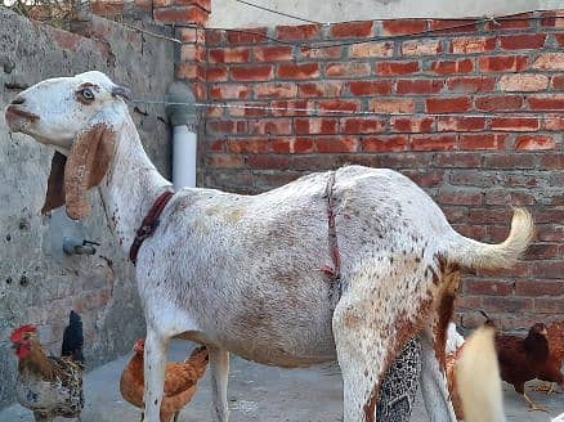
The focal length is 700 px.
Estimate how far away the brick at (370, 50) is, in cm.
601.2
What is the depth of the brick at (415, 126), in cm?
596.5
